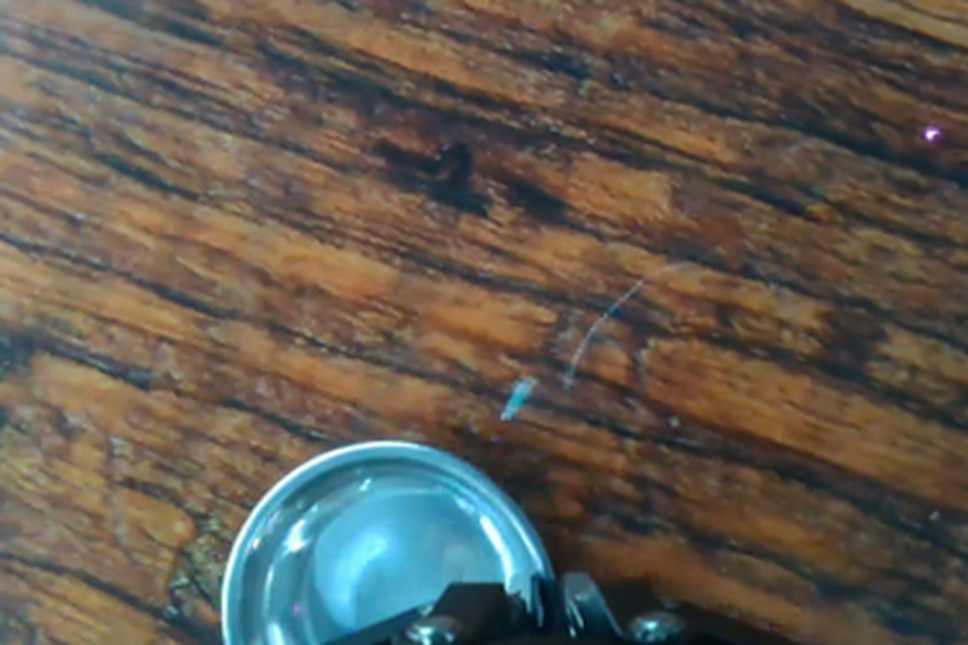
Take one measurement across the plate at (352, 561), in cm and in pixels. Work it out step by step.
Actual size ≈ 6.1 cm
Edges: (223, 578), (514, 505)
Size in pixels = √((514 − 223)² + (578 − 505)²) = 300 px
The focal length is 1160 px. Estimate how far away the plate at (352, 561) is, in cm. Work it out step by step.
Distance = focal length × actual size ÷ size in pixels = 1160 × 6.1 ÷ 300 = 23.6 cm
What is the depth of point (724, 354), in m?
0.269
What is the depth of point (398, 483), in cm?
24.1
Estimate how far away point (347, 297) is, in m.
0.276
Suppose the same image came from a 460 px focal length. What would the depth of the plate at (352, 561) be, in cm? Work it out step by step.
Distance = focal length × actual size ÷ size in pixels = 460 × 6.1 ÷ 300 = 9.4 cm
